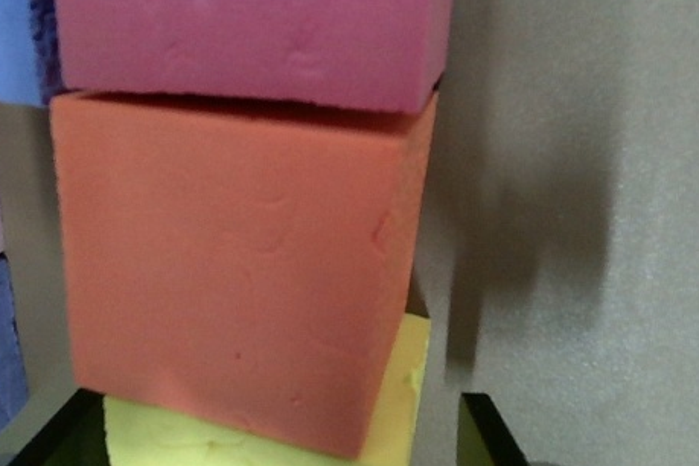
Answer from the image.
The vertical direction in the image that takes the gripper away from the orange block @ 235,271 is down.
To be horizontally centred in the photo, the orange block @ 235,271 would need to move right.
